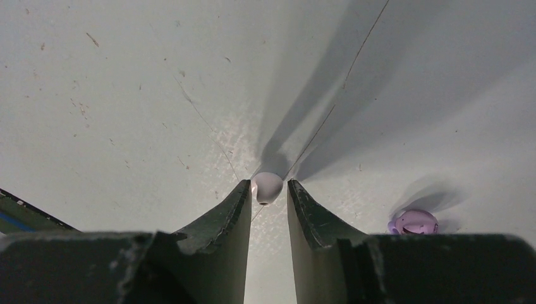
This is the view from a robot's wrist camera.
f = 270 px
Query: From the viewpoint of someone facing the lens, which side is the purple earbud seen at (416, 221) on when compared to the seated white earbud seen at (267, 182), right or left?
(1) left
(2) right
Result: 1
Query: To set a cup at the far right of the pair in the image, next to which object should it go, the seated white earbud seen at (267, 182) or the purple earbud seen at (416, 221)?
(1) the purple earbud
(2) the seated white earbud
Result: 1
